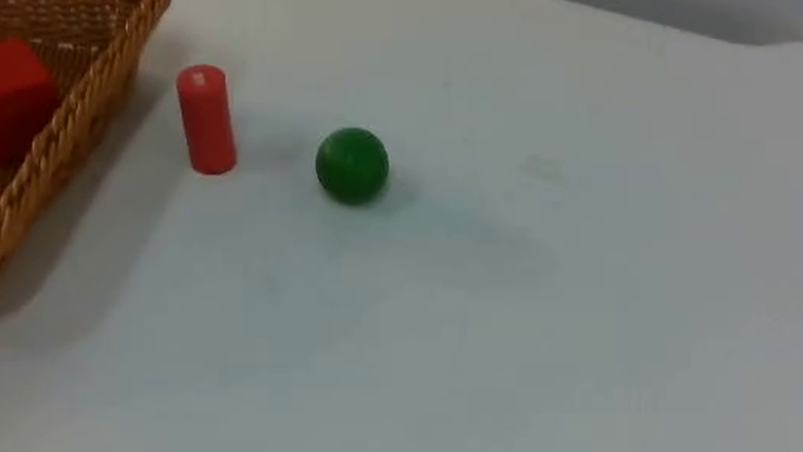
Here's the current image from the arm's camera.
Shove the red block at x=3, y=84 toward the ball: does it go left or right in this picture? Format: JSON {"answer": "right"}
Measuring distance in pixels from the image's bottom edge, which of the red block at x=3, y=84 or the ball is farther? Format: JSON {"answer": "the red block"}
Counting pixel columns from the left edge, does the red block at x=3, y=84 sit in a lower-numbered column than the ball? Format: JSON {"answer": "yes"}
